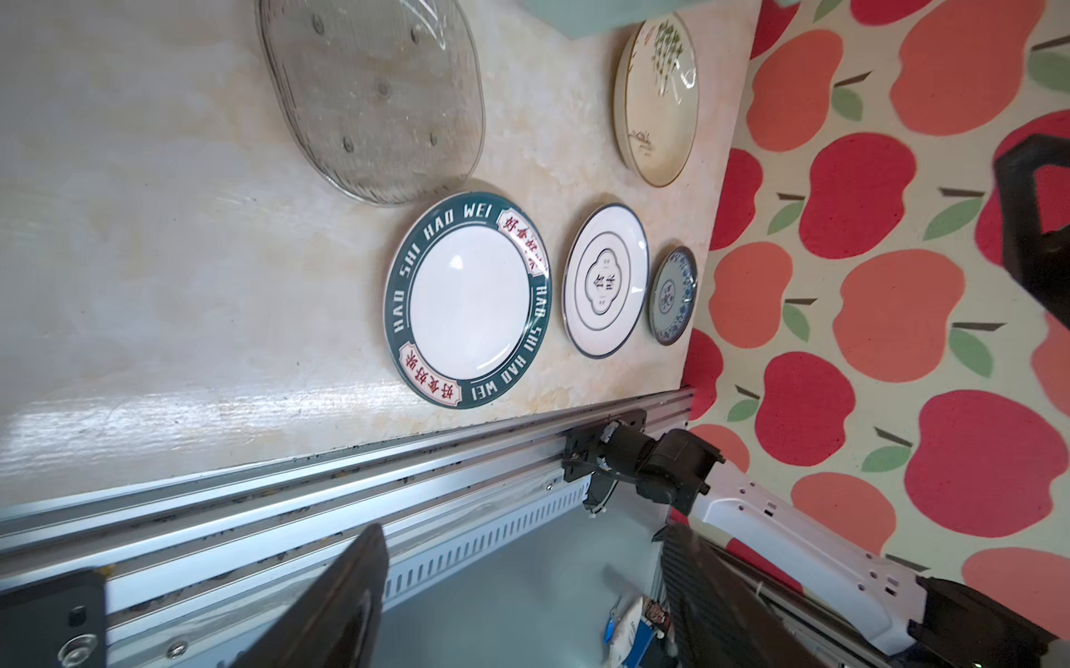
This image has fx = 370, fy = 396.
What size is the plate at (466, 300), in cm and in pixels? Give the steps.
Actual span ≈ 17.8 cm
Edge pixels: (449, 407), (485, 192)
Span in the image = √((485 − 449)² + (407 − 192)²) = 218 px
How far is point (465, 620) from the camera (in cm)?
42.5
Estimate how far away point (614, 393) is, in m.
0.56
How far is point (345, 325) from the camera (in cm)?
27.6
